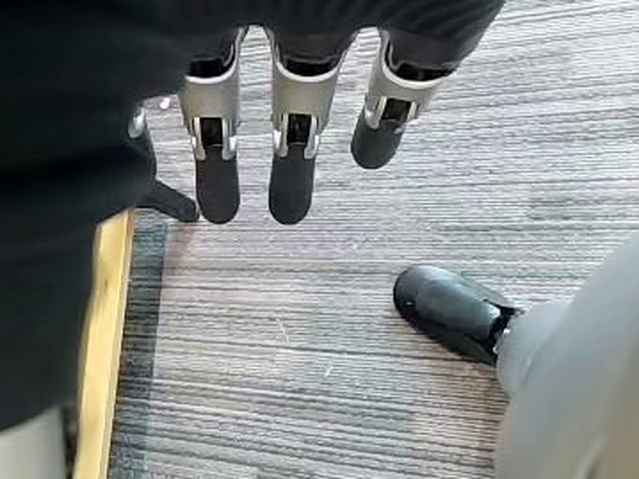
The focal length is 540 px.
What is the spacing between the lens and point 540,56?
0.56 metres

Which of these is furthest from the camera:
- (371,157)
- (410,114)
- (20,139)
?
(371,157)

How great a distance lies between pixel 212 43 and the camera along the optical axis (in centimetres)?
6.9

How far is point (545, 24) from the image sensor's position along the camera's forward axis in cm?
56.0

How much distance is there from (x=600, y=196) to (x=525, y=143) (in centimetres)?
8.2

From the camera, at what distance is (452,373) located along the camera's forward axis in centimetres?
53.0

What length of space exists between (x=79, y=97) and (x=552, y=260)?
534 mm

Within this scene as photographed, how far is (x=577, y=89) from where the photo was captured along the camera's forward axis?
21.37 inches

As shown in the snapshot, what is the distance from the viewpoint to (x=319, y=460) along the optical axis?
54.6 cm

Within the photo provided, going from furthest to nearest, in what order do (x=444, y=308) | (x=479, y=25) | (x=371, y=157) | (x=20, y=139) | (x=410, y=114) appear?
(x=444, y=308), (x=371, y=157), (x=410, y=114), (x=479, y=25), (x=20, y=139)

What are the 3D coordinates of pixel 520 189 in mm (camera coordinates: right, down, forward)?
(190, -48, 542)

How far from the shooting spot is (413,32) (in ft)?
0.26

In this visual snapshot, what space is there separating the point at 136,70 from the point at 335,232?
533mm

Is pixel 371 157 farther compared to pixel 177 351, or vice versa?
pixel 177 351

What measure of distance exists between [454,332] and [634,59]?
303 mm

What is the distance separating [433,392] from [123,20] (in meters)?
0.53

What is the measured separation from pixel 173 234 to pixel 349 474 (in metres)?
0.33

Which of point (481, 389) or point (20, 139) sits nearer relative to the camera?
point (20, 139)

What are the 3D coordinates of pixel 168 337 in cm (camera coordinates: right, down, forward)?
(-17.5, 11.2, 60.9)

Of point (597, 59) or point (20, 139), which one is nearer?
point (20, 139)

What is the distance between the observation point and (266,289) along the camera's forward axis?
0.59 meters

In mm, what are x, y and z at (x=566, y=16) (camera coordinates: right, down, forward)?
(239, -218, 556)

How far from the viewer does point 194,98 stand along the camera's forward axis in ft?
0.41
